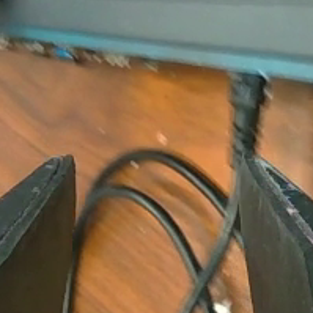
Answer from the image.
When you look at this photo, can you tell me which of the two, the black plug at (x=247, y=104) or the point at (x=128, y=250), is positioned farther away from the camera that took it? point at (x=128, y=250)
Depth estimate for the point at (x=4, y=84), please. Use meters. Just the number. 0.395
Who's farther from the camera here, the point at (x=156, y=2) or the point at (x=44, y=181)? point at (x=156, y=2)
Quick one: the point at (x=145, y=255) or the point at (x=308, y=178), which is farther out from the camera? point at (x=145, y=255)
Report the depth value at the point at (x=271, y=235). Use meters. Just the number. 0.108
